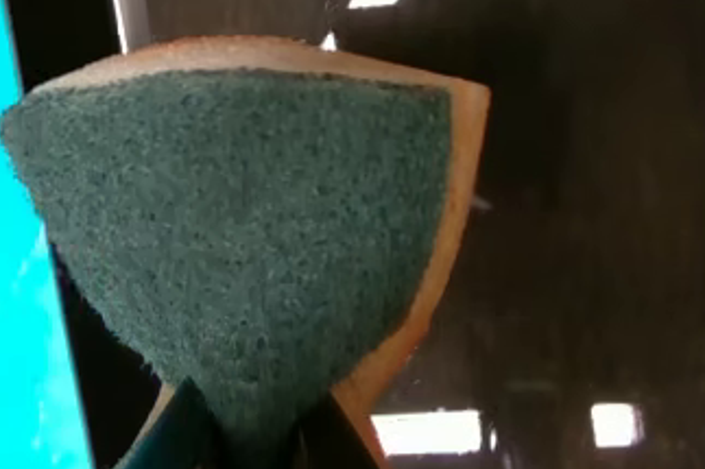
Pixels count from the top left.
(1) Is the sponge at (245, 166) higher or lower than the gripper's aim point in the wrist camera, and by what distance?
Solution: 3.8 cm up
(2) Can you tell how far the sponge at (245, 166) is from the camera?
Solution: 7.4 cm
